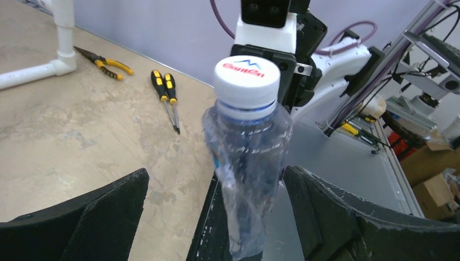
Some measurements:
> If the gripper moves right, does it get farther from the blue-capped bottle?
no
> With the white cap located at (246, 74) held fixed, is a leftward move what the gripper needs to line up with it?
no
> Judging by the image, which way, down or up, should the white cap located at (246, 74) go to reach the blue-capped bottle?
down
